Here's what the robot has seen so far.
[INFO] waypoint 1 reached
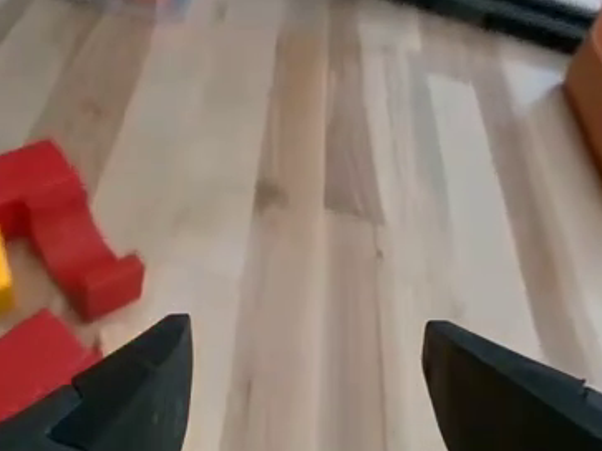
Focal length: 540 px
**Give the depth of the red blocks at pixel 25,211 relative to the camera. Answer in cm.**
24.4 cm

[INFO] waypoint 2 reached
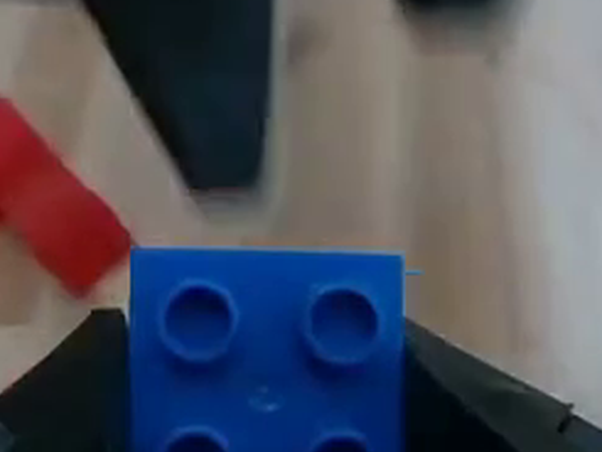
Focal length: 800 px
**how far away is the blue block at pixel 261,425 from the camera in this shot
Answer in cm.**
9.0 cm

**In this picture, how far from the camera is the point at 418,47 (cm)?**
30.0 cm

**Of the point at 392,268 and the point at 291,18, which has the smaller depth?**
the point at 392,268

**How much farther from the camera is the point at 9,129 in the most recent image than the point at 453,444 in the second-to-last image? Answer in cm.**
20.5 cm

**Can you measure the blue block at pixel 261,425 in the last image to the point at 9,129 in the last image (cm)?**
24.4 cm

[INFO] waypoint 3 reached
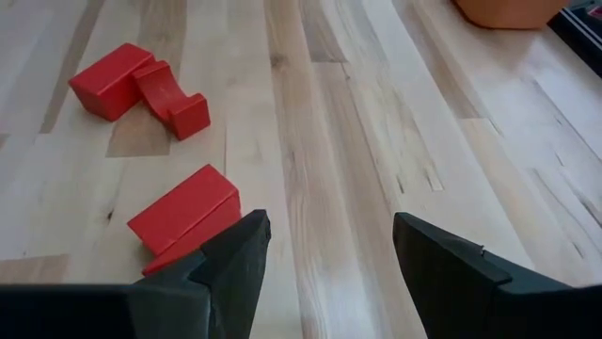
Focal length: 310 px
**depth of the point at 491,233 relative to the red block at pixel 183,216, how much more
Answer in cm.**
5.2 cm

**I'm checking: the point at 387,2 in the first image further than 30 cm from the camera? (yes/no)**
yes

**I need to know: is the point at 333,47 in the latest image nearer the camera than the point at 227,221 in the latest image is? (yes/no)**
no

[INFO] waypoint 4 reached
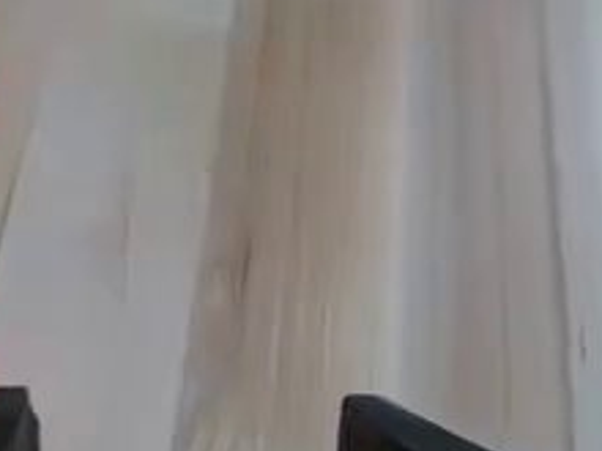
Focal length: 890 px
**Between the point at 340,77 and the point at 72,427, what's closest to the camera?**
the point at 72,427

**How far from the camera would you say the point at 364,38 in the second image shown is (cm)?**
31.1 cm

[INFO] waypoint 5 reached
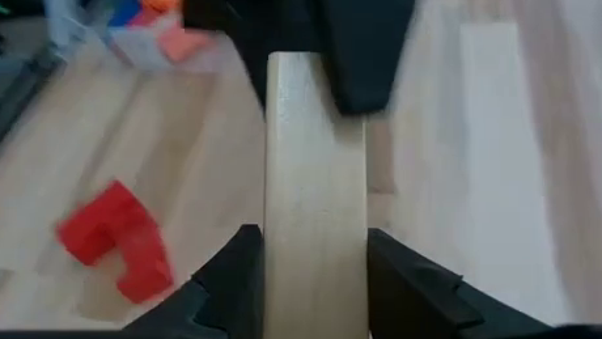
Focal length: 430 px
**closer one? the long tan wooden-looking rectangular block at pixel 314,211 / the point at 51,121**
the long tan wooden-looking rectangular block at pixel 314,211

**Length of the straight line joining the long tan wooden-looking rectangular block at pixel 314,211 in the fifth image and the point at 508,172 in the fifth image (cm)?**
23.5 cm

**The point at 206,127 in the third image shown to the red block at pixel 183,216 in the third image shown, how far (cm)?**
10.1 cm

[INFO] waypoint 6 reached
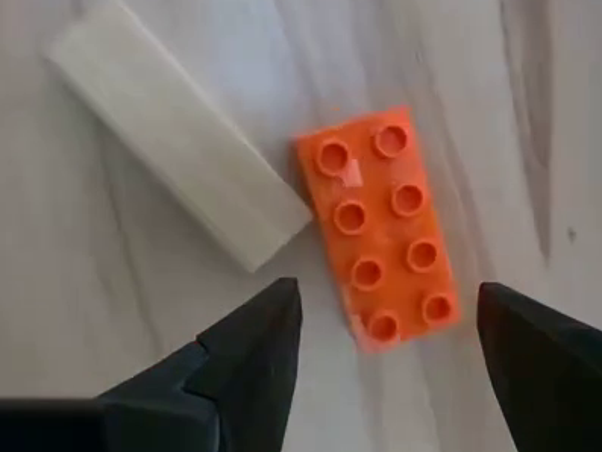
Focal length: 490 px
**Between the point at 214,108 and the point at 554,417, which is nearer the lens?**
the point at 554,417

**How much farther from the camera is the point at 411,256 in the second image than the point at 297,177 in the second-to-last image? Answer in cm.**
15.5 cm

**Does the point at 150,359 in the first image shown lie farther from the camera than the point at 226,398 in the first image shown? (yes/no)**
no

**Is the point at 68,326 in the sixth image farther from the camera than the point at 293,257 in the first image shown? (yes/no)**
no

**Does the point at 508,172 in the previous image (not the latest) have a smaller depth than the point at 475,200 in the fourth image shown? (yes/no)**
no

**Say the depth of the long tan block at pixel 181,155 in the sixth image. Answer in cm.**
13.7 cm

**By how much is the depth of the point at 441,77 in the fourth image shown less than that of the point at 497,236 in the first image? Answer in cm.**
13.5 cm

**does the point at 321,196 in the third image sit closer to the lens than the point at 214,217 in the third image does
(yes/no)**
no

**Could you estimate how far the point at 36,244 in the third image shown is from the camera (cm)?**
19.0 cm

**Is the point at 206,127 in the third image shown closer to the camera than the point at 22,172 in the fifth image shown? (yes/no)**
yes

